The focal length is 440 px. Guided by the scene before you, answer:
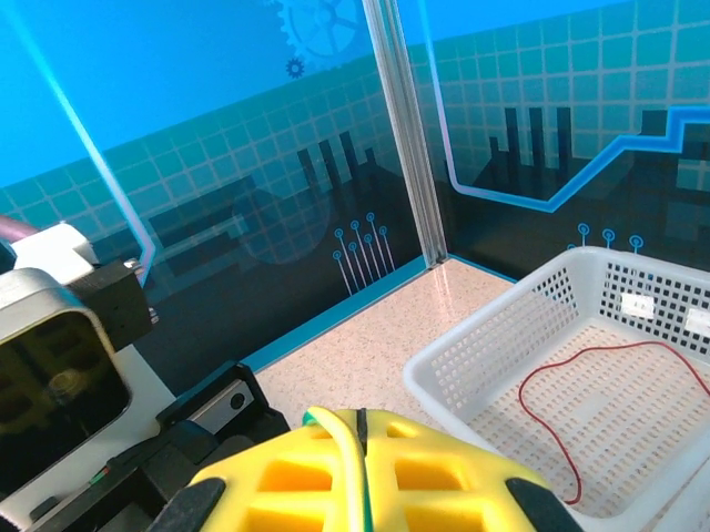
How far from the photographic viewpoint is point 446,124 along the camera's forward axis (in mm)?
752

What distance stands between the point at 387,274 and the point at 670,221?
515mm

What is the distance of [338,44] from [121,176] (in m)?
0.405

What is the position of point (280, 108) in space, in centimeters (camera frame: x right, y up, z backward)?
(-12.5, 26.5, -70.5)

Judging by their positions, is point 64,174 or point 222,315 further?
point 222,315

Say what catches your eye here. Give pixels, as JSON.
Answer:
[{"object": "yellow-green cable", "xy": [346, 444]}]

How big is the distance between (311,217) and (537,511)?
2.470 ft

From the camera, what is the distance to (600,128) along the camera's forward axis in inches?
20.69

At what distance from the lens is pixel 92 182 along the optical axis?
0.606m

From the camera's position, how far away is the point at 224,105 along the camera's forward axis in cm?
66.3

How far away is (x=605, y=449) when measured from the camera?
0.453m

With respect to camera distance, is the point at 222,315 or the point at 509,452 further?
the point at 222,315

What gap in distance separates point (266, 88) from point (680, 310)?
0.653 metres

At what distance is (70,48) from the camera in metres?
0.553

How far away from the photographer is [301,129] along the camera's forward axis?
2.401ft

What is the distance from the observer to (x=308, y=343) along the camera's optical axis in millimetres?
768

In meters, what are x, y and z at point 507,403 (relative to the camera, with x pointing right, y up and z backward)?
(0.187, -0.166, -0.536)

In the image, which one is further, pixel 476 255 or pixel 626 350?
pixel 476 255
